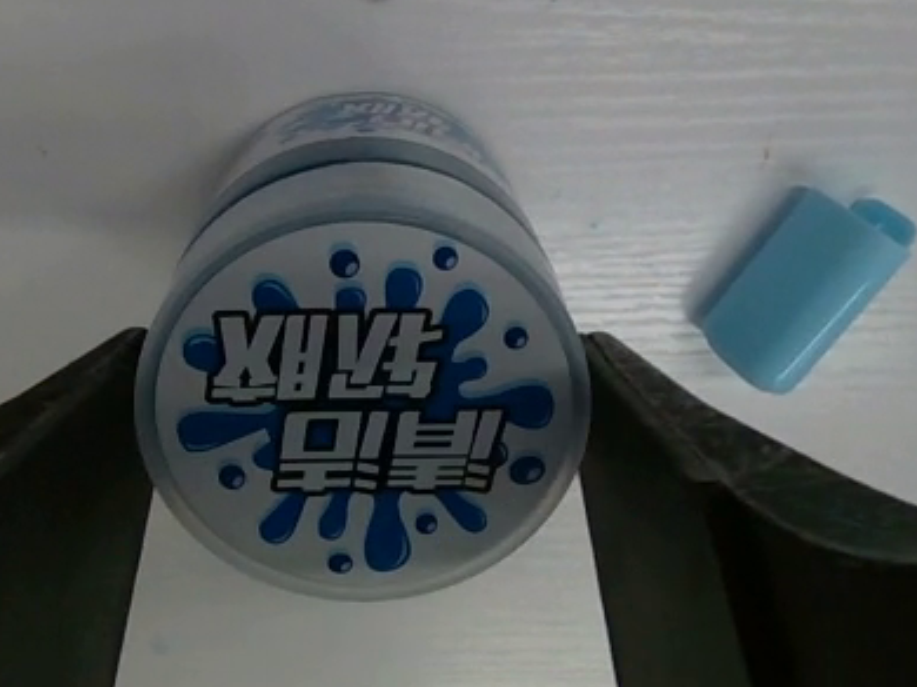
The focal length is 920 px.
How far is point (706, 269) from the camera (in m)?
0.196
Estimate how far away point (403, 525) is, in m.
0.133
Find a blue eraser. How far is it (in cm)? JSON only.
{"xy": [805, 290], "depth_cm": 18.3}
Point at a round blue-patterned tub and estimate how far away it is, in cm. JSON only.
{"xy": [365, 403], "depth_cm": 12.6}
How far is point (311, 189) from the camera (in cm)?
12.3
